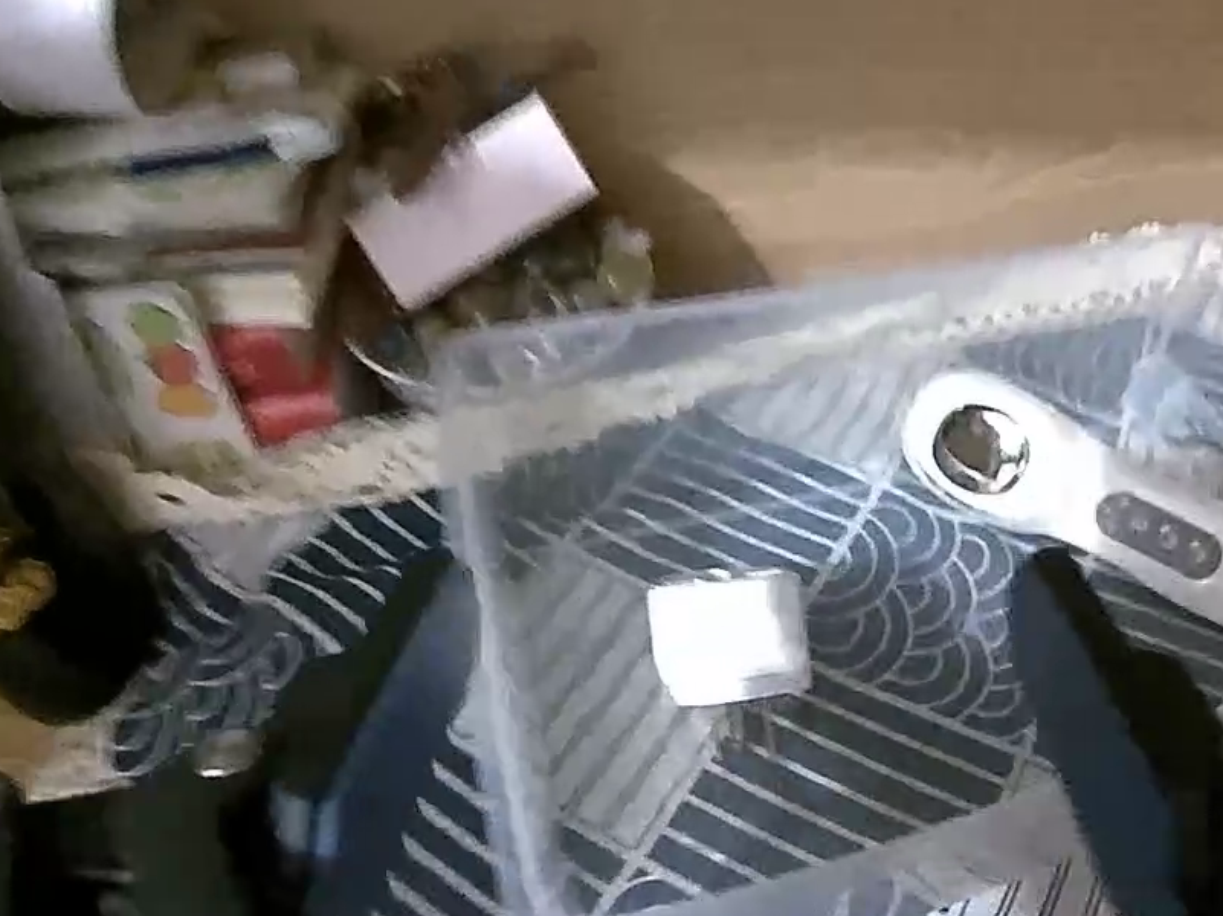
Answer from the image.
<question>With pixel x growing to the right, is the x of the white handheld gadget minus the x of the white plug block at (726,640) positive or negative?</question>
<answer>positive</answer>
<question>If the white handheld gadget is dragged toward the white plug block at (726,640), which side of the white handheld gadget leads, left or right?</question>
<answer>left</answer>
